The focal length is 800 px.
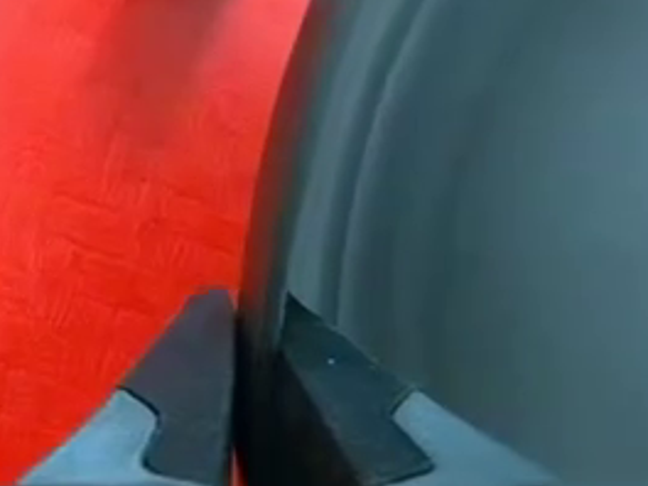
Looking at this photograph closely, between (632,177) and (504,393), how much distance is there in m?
0.04

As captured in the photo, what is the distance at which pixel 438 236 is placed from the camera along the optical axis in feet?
0.41

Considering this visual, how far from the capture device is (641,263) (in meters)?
0.14

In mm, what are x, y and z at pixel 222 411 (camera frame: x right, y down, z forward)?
(-9, 15, 71)

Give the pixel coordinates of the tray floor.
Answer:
(1, 109)

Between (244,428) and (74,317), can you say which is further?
(74,317)

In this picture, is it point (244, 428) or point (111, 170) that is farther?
point (111, 170)

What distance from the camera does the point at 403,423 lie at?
0.234 feet

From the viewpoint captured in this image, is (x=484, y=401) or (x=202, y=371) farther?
(x=484, y=401)

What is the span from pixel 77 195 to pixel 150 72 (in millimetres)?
32

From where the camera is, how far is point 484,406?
0.14 m

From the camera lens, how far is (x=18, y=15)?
144 mm

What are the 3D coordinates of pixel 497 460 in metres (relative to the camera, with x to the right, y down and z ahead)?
(0.013, 0.017, 0.067)

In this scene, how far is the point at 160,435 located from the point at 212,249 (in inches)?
3.87

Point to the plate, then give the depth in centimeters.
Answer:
(612,158), 13.9 centimeters

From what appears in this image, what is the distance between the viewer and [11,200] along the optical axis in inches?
5.37

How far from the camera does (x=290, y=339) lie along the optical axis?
89 mm

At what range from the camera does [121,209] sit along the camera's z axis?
0.15 meters

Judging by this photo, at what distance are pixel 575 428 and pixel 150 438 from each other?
0.10m
